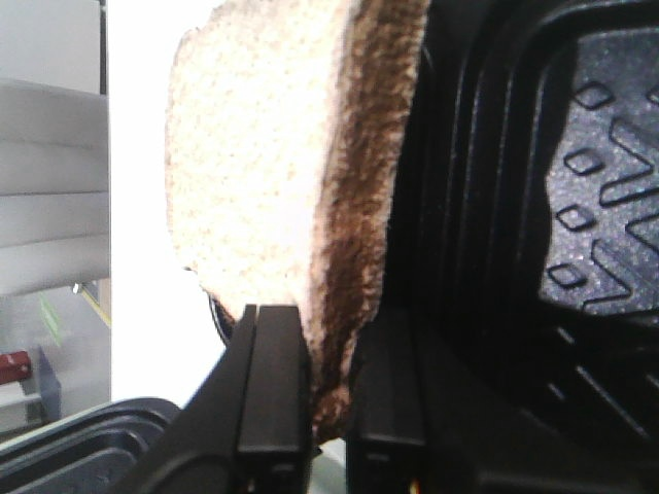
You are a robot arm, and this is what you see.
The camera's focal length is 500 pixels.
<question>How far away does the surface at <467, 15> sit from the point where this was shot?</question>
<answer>5in</answer>
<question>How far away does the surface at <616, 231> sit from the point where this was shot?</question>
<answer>4in</answer>
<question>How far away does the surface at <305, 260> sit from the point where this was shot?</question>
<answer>4in</answer>
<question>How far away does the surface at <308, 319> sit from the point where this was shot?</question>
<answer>4in</answer>
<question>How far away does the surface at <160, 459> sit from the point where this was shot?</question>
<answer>3in</answer>
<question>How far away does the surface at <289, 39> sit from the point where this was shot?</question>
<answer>4in</answer>
